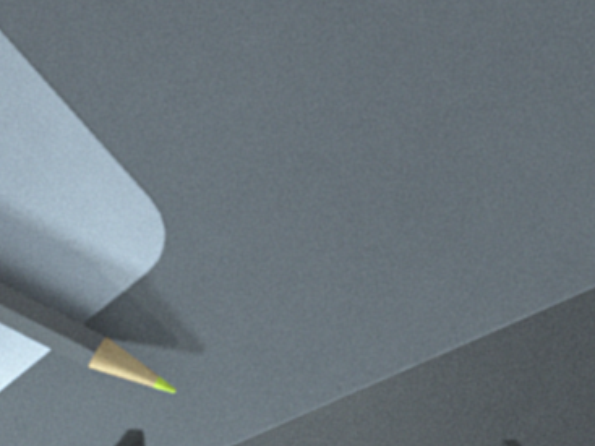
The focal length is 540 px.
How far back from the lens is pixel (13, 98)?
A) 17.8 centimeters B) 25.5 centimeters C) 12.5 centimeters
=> C) 12.5 centimeters
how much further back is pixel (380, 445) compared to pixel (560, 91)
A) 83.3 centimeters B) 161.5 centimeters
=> A) 83.3 centimeters
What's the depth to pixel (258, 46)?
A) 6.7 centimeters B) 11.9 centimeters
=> B) 11.9 centimeters
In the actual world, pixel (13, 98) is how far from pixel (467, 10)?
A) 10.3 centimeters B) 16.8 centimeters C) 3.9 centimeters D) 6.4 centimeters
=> A) 10.3 centimeters
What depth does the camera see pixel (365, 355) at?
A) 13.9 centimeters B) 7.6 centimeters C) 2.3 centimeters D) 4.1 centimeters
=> A) 13.9 centimeters
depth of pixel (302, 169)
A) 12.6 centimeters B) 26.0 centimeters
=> A) 12.6 centimeters
